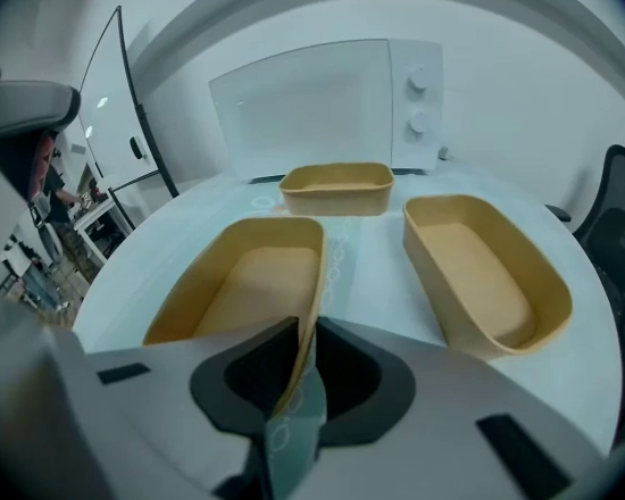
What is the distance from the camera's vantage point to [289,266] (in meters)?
0.169

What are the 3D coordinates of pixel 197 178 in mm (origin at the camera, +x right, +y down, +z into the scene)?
(-787, -472, 976)

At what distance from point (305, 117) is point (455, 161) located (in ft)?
1.384

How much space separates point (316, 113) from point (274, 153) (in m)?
0.123

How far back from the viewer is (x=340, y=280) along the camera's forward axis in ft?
0.525

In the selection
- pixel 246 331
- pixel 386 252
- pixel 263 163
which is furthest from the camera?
pixel 263 163

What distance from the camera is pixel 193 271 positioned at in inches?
5.65

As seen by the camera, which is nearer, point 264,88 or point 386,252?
point 386,252

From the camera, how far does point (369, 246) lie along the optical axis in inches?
7.31

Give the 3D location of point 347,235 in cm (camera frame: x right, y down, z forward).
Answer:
(4.2, -1.7, 20.3)

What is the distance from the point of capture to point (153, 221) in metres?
0.362

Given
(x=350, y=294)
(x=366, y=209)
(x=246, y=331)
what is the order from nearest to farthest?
(x=246, y=331)
(x=350, y=294)
(x=366, y=209)

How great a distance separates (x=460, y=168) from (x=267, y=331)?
518 millimetres

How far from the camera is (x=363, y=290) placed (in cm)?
14.8

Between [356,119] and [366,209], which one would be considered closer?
[366,209]

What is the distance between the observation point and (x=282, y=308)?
147 mm

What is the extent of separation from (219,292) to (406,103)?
39.3 centimetres

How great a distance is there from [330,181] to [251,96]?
0.762ft

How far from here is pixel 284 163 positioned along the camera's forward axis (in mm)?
341

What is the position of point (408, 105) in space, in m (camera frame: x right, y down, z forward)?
(0.167, -0.247, 0.214)

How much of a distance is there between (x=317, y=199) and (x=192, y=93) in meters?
1.030

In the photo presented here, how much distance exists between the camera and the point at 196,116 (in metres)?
0.661

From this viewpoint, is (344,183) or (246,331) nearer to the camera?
(246,331)
